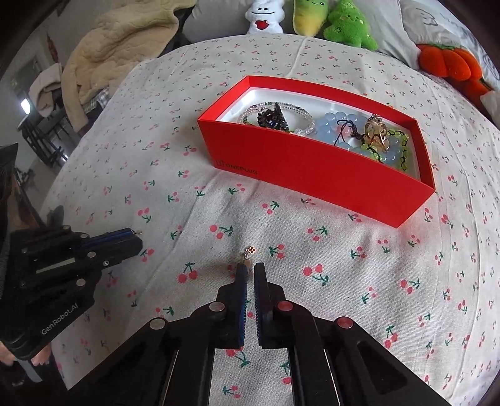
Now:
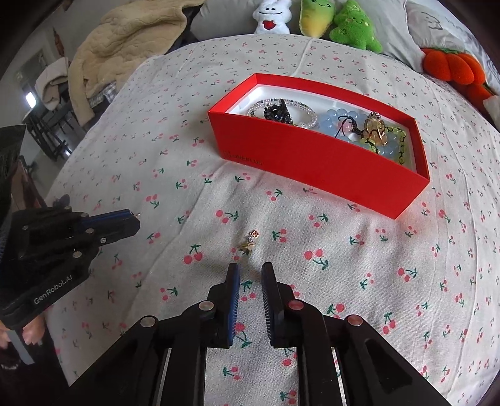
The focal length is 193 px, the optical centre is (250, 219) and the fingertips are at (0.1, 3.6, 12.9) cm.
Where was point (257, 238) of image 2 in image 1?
[253, 254]
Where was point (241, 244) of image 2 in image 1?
[237, 260]
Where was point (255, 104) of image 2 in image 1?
[248, 109]
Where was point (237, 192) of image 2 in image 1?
[231, 205]
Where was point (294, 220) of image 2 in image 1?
[292, 235]
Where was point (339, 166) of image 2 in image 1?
[338, 175]
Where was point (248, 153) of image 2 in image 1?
[242, 162]
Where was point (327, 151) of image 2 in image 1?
[326, 160]
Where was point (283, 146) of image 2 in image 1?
[279, 154]
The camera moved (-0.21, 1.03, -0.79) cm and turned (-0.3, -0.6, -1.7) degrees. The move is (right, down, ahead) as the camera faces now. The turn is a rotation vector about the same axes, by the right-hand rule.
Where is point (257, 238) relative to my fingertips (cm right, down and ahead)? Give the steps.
In image 1: (253, 254)
Lens distortion: small
Without the rotation = (253, 254) rotated by (0.3, 0.6, 1.7) degrees = (254, 253)
Shift in y = 253 - 238 = 15 px
Pixels from centre = 253 - 219 = 34 px
Depth = (focal length * move down - pixels from centre * move ahead) / shift = (193 * 1.03 - 34 * (-0.79)) / 15 = (198.79 - (-26.86)) / 15 = 225.65 / 15 = 15.0 cm
Right of the camera = (x - centre x) * depth / focal length = (257 - 250) * 15.0 / 193 = 0.5 cm
Down from the camera = (y - centre y) * depth / focal length = (238 - 219) * 15.0 / 193 = 1.5 cm
Offset = (right, down, depth) - fingertips = (0.5, 1.5, 15.0) - (0.1, 3.6, 12.9) = (0.4, -2.1, 2.1) cm
Between the fingers? no
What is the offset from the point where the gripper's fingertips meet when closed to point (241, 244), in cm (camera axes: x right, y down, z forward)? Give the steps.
In image 1: (237, 260)
Lens distortion: too large to triangulate
Depth ~ 14.2 cm
Right of the camera = (x - centre x) * depth / focal length = (241 - 250) * 14.2 / 193 = -0.7 cm
Down from the camera = (y - centre y) * depth / focal length = (244 - 219) * 14.2 / 193 = 1.8 cm
Offset = (right, down, depth) - fingertips = (-0.7, 1.8, 14.2) - (0.1, 3.6, 12.9) = (-0.8, -1.8, 1.3) cm
Between the fingers? no
